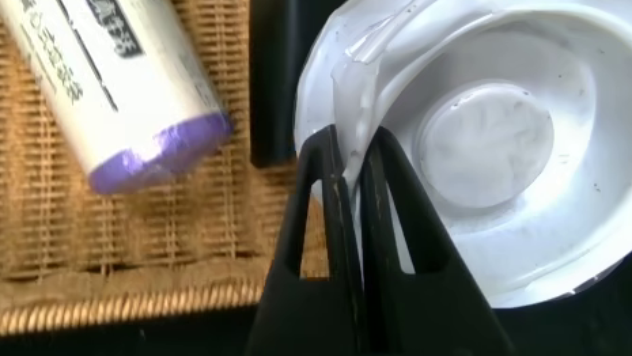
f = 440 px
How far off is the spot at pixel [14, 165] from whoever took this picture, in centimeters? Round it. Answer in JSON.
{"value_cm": 20}
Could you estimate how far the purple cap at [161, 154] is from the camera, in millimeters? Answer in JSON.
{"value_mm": 165}
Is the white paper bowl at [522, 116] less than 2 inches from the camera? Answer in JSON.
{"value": false}
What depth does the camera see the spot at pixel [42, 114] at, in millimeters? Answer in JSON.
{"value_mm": 208}
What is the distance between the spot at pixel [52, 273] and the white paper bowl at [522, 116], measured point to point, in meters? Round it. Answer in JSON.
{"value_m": 0.21}
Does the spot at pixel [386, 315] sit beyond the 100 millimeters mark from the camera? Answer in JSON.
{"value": false}
